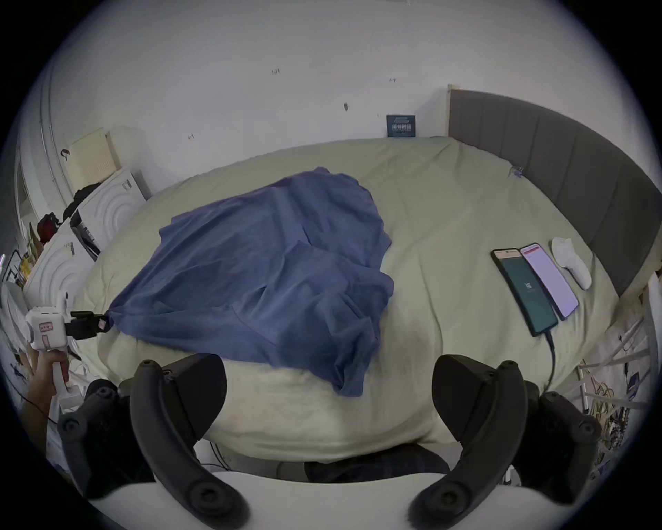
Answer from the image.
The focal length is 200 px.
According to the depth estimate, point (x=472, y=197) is 37 centimeters from the camera.
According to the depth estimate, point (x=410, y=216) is 35 centimeters from the camera.
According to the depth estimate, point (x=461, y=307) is 22 centimeters from the camera.
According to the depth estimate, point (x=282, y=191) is 42 centimeters from the camera.
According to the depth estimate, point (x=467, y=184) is 41 centimeters from the camera.
